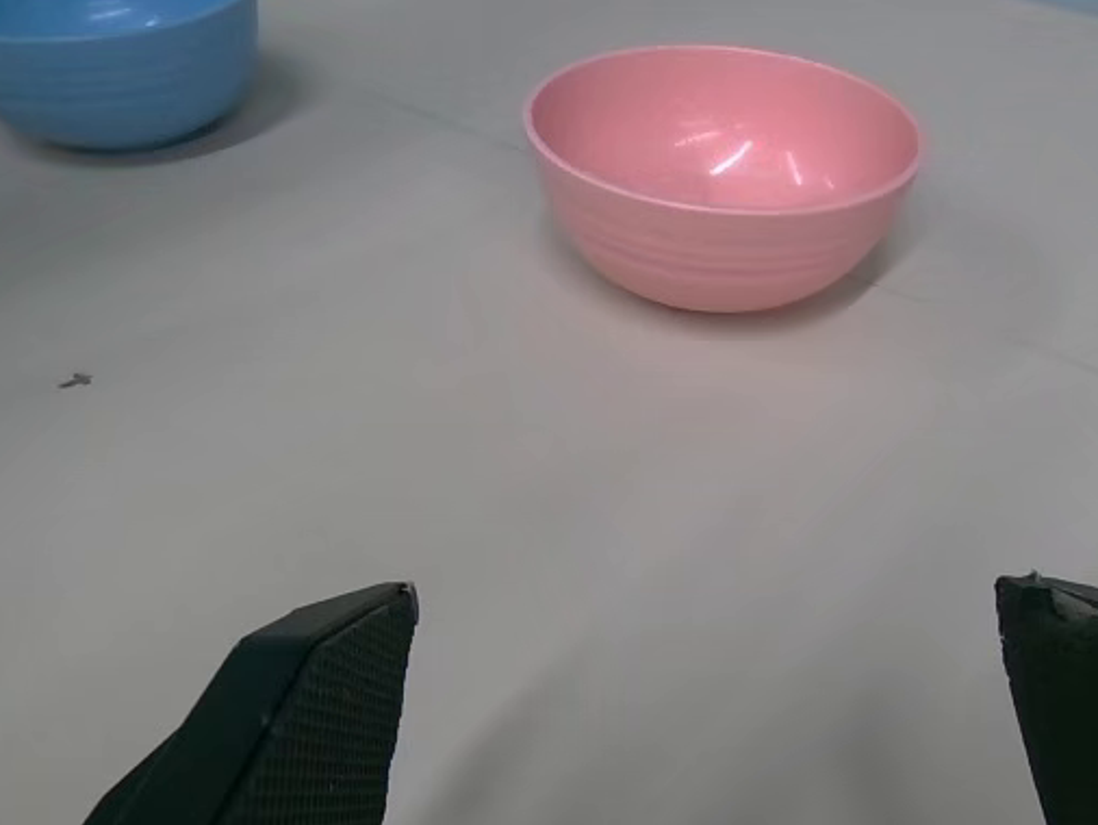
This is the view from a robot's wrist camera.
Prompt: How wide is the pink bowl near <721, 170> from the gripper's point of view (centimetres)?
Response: 11.6 cm.

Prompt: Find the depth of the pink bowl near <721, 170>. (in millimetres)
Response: 334 mm.

